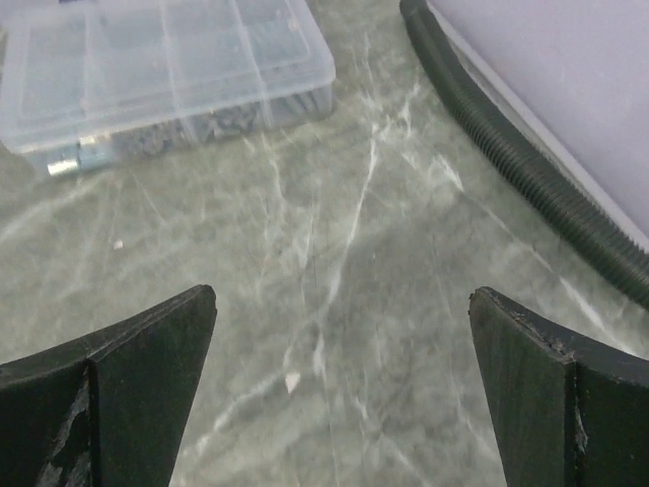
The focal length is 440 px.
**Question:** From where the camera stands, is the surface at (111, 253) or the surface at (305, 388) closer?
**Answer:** The surface at (305, 388) is closest.

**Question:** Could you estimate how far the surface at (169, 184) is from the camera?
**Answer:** Somewhere near 29.1 cm.

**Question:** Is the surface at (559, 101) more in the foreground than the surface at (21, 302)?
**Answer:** No.

